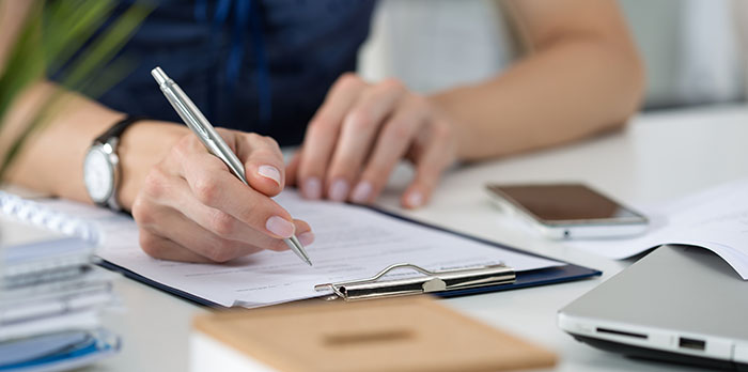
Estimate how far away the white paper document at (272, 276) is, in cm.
110.3
